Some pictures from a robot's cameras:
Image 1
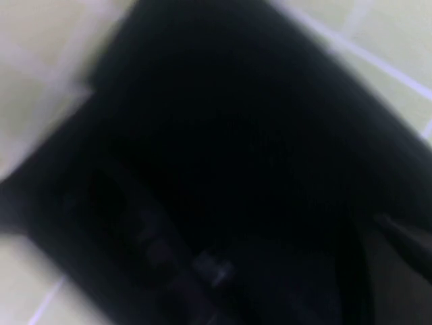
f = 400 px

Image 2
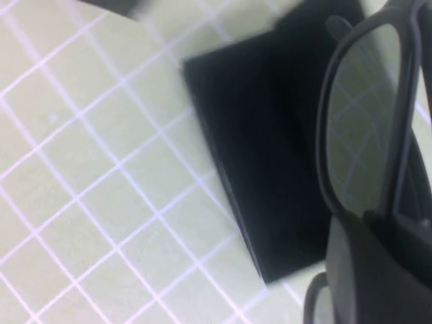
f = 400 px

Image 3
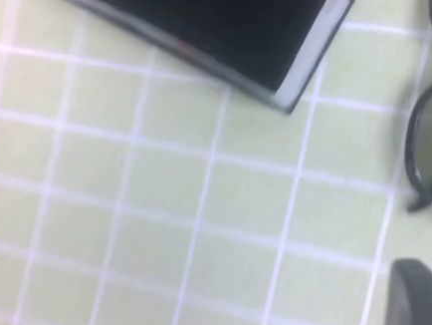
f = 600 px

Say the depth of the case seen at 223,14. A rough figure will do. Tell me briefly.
28 cm, roughly.
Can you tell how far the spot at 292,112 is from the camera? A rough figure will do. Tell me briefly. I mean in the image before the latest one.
Somewhere near 28 cm.
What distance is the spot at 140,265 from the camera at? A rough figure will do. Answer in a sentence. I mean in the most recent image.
The camera is 33 cm from the spot at 140,265.
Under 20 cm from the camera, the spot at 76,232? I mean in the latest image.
No.
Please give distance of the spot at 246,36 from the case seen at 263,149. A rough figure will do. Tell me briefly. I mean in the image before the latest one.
Close to 9 cm.
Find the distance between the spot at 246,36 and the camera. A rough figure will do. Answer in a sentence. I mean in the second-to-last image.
The spot at 246,36 sits about 30 cm away.
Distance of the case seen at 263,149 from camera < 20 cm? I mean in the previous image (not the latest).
No.
